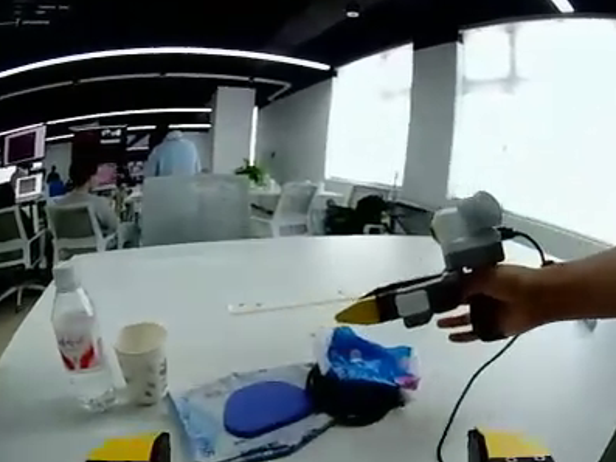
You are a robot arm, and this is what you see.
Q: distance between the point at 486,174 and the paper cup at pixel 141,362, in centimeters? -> Just about 296.7 centimeters.
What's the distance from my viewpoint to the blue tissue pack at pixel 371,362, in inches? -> It's about 15.2 inches away.
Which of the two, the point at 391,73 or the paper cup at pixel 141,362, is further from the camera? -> the point at 391,73
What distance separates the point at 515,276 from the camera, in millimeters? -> Depth: 263 millimeters.
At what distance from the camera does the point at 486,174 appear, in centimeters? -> The depth is 259.9 centimeters.
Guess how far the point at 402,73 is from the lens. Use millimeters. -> About 3489 millimeters.
